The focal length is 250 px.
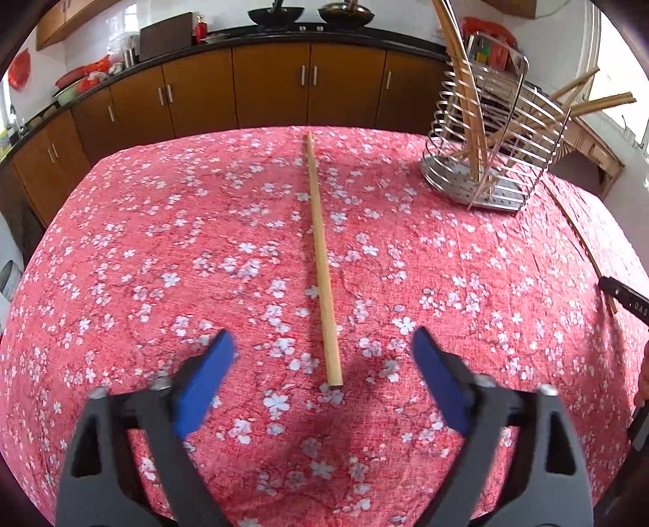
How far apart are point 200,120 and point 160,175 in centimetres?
117.9

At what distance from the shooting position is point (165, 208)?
176 mm

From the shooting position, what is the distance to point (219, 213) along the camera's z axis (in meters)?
0.175

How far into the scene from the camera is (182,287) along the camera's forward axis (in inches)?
5.21

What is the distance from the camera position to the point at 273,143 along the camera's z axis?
0.810 feet

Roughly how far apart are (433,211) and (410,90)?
1276 millimetres

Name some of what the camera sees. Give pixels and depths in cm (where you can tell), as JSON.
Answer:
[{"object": "wire utensil holder", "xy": [490, 133]}, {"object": "red flowered cloth", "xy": [162, 243], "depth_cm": 15.3}]

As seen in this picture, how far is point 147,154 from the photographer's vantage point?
0.770 feet

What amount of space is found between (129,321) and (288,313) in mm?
100

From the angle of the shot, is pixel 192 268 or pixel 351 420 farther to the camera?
pixel 192 268

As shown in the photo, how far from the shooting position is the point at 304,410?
0.099 meters

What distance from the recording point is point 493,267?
6.25 inches

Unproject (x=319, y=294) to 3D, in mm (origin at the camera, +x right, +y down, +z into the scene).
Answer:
(-3, 17, 136)

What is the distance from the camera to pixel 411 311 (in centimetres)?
13.4

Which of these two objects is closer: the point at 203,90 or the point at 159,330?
the point at 159,330

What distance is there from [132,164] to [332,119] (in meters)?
1.181

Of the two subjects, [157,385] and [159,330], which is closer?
[157,385]

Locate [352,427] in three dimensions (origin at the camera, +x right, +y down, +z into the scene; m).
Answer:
(0.013, 0.074, 0.095)
